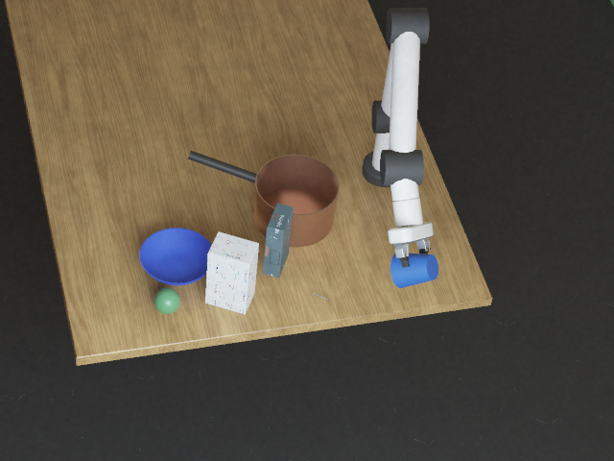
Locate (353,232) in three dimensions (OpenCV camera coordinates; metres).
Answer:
(0.112, 0.006, 3.984)

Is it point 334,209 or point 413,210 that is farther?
point 334,209

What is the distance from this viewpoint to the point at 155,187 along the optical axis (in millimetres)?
4032

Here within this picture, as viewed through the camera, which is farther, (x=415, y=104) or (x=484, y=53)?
(x=484, y=53)

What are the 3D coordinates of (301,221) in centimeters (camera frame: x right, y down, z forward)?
(-1.2, -2.1, 386.9)

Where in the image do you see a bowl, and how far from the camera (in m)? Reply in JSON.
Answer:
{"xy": [176, 255], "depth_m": 3.883}

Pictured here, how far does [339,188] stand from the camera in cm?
392.0

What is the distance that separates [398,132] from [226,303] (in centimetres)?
55.3

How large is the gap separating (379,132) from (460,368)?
88.2 cm

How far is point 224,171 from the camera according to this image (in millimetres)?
3926

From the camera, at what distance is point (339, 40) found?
14.616 ft

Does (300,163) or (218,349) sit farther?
(218,349)

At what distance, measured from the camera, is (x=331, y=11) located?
178.58 inches

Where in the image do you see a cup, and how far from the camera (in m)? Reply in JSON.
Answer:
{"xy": [415, 270], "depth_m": 3.659}

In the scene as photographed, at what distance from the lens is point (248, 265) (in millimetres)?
3660

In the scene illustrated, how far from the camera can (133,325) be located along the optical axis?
3739 mm

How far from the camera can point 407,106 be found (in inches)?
145.17

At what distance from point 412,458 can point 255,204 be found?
0.866 m

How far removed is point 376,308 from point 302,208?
1.134ft
